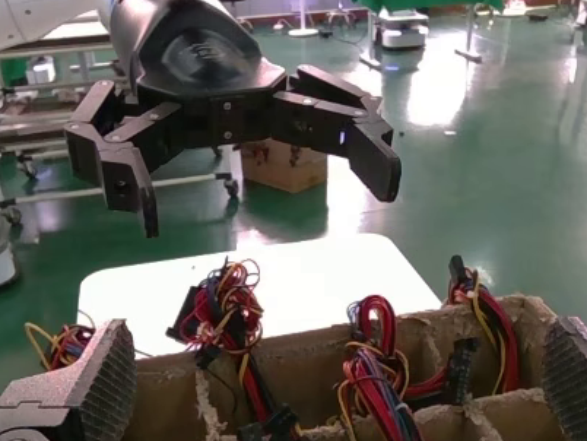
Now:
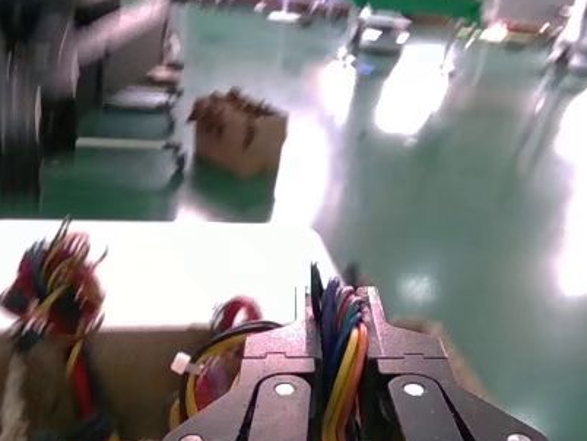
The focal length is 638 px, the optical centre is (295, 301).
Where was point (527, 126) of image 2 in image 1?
[564, 96]
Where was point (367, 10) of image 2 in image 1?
[384, 12]
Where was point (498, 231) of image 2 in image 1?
[553, 206]
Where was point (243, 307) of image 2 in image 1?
[374, 305]
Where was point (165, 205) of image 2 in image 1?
[226, 234]
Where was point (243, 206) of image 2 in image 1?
[298, 222]
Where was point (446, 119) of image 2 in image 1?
[479, 103]
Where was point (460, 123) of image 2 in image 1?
[495, 105]
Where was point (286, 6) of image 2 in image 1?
[304, 22]
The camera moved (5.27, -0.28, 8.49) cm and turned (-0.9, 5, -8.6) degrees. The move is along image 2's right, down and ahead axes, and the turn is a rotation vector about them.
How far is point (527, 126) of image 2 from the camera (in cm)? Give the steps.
Match in image 1: (564, 96)
Lens distortion: small
Without the rotation = (564, 96) rotated by (0.9, -5, 8.6) degrees = (529, 129)
Parallax in y = 129 - 126 = 3 px, too small to triangulate
Depth by eye: about 459.1 cm
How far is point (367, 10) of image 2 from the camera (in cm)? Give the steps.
Match in image 1: (384, 12)
Lens distortion: small
Without the rotation = (384, 12) rotated by (0.9, -5, 8.6) degrees = (371, 16)
Parallax in y = 16 - 10 = 6 px, too small to triangulate
Depth by eye: about 573.0 cm
